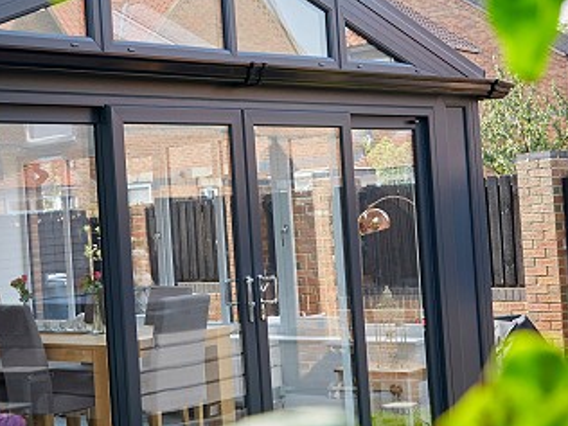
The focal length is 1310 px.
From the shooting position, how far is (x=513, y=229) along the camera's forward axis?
11.6 meters

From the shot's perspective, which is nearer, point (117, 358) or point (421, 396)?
point (117, 358)

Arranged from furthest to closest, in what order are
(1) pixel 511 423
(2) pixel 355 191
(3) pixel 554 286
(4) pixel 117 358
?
(3) pixel 554 286
(2) pixel 355 191
(4) pixel 117 358
(1) pixel 511 423

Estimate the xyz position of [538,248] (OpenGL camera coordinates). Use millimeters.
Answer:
(2157, -305, -11258)

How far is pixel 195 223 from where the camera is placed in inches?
258

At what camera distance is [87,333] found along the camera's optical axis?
6.16 meters

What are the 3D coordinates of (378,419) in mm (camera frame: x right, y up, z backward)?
(543, -1191, -7609)

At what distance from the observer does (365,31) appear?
7.54 metres

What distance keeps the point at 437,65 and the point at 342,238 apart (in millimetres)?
1321

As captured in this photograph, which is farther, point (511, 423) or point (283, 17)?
point (283, 17)

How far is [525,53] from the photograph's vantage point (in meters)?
0.54

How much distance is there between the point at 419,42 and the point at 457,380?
206cm

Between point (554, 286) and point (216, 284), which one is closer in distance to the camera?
point (216, 284)

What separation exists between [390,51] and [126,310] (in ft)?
8.07

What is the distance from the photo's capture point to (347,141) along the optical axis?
7.39 m

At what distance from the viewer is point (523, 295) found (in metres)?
11.4

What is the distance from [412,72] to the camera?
7753 millimetres

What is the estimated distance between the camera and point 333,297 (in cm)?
738

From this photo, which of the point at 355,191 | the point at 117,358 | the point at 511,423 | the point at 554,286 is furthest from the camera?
the point at 554,286

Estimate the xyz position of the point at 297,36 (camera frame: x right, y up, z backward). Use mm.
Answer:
(73, 962, -7184)

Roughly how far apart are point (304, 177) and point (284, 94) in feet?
1.57

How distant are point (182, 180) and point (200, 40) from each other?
722 mm

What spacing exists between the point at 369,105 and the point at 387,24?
491 mm
